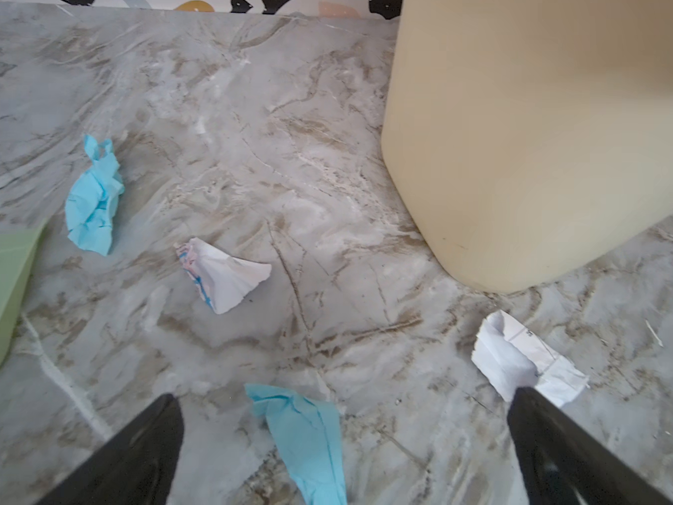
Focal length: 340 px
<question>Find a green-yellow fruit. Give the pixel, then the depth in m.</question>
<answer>I'd need a view that shows the green-yellow fruit, and this one doesn't.</answer>
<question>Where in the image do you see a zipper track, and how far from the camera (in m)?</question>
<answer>I don't see a zipper track.</answer>
<question>At which pixel can you see a white scrap, and how far away, in m?</question>
<answer>(519, 356), 0.212 meters</answer>
